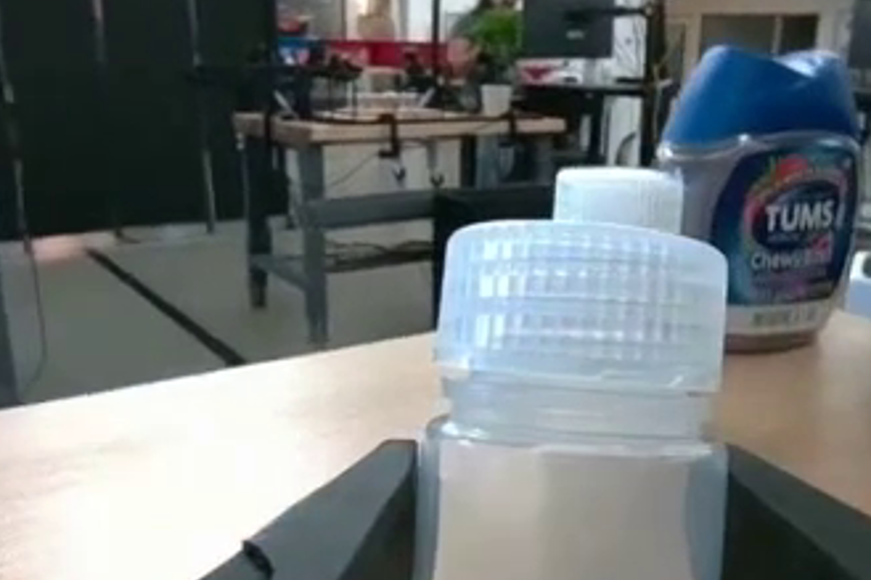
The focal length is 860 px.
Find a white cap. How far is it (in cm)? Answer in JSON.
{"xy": [581, 300], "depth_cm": 9.2}
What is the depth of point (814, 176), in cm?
25.9
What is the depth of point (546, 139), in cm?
374.4
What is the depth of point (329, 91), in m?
3.354
